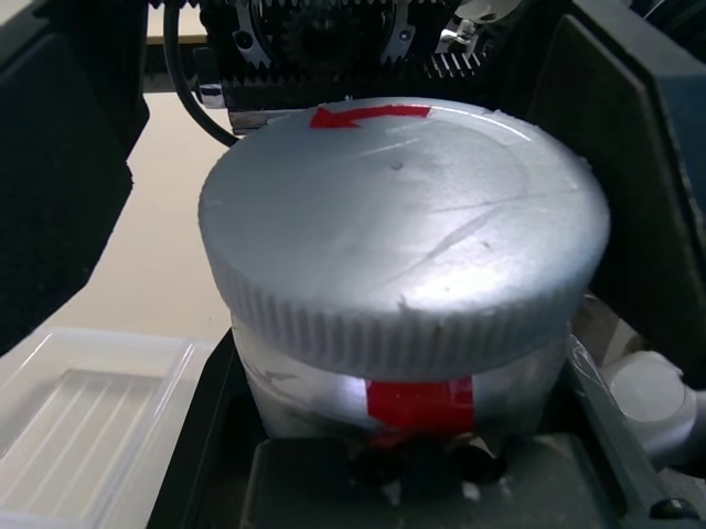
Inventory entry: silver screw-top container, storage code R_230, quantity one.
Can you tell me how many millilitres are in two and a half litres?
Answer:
Two and a half litres is 2,500 millilitres.
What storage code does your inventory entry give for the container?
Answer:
R_230
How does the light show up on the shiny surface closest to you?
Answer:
As bright, glossy highlights
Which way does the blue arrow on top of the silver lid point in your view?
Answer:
The arrow on the lid is red, not blue, and it points to the left.
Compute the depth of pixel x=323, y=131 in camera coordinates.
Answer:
74 mm
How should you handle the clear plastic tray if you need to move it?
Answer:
Grip it gently by a rim and keep it level, since thin plastic may flex or crack.
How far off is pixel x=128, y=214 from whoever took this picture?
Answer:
380 mm
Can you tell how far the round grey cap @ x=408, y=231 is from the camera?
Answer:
57 mm
